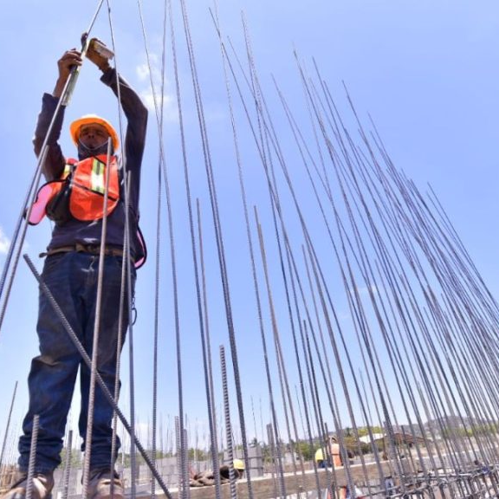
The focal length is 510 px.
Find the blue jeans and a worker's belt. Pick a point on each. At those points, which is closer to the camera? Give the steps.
Blue jeans: at (69, 360), depth ~ 209.7 cm
Worker's belt: at (86, 249), depth ~ 240.2 cm
Depths: 209.7 < 240.2
Closer: blue jeans
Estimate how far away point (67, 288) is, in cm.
224.7
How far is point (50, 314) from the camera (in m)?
2.158
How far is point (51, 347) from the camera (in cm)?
209.7
